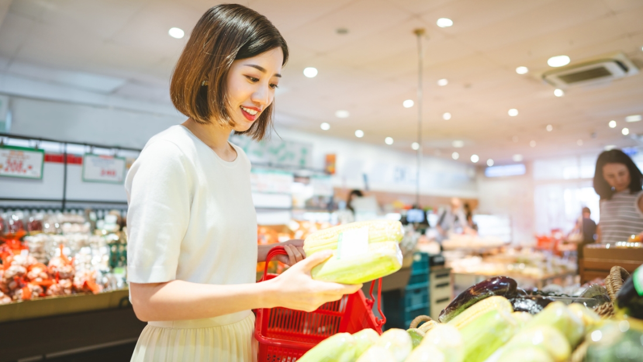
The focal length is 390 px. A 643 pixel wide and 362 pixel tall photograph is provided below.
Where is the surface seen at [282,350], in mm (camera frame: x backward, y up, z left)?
(-1216, -523, 122)

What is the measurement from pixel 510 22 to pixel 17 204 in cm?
583

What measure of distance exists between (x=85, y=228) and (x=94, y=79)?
8.02 feet

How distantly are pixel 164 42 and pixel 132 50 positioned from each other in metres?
0.45

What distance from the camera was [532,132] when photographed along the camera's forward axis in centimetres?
867

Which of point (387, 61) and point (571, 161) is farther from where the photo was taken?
point (571, 161)

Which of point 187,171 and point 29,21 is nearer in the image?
point 187,171

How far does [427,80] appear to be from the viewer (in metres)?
5.23

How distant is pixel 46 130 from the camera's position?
16.8 ft

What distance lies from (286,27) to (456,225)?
7893mm

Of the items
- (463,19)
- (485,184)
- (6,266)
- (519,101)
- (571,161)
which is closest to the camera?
(6,266)

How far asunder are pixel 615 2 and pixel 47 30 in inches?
205

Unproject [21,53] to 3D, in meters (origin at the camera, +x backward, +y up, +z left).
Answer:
(-4.43, 1.44, 3.38)

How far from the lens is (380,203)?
1035 centimetres

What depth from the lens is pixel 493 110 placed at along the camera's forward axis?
678cm

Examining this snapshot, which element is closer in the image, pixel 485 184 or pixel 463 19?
pixel 463 19

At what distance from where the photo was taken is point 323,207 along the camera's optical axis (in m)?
7.73

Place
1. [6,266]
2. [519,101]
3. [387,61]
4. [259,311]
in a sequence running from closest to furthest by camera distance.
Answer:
[259,311], [6,266], [387,61], [519,101]

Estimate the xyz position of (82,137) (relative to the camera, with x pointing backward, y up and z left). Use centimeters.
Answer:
(-537, 60, 328)

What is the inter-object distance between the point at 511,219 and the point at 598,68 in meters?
10.3

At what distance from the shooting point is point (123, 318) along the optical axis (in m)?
2.66

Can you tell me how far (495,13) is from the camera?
11.5 feet

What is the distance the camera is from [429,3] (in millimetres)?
3334
